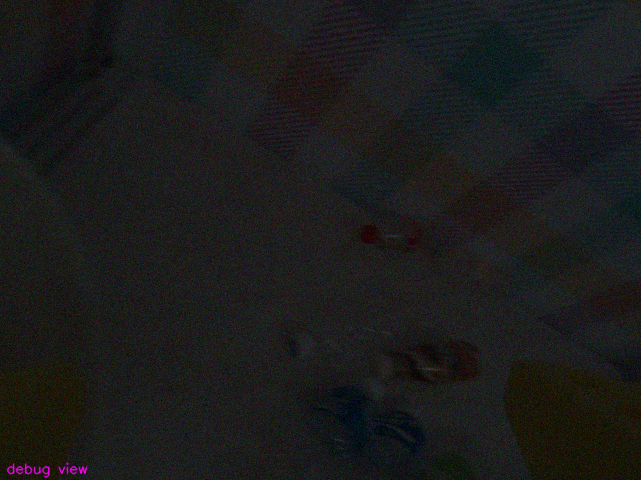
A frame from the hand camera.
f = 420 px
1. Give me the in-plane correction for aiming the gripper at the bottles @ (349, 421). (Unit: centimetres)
6.2 cm to the right / 30.9 cm down.
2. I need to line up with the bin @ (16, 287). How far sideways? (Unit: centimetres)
13.7 cm to the left.
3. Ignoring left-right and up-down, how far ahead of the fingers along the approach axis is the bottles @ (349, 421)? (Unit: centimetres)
About 23.8 cm.
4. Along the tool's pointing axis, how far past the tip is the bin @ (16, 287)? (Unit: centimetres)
About 10.7 cm.
